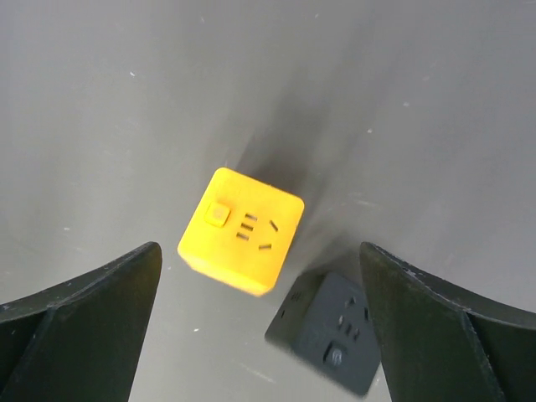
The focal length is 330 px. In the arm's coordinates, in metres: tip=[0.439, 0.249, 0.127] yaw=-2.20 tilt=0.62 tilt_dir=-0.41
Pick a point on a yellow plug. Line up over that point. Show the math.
Yellow plug: pixel (237, 238)
Spot straight below the gripper: (273, 216)
Gap right in the picture ≈ -0.019 m
Gap up in the picture ≈ -0.010 m
Picture right, in the arm's axes = (cos(yaw), sin(yaw)) = (cos(-2.20), sin(-2.20)) = (-0.589, -0.808)
Picture up, in the arm's axes = (-sin(yaw), cos(yaw)) = (0.808, -0.589)
Move = gap right * picture right + gap up * picture up = -0.019 * (-0.589, -0.808) + (-0.010) * (0.808, -0.589) = (0.003, 0.021) m
Goal = tip + move = (0.439, 0.249) + (0.003, 0.021) = (0.442, 0.270) m
Distance to move = sqrt(0.003^2 + 0.021^2) = 0.021 m
Already lined up (within 0.02 m)? 0.021 >= 0.02, so no
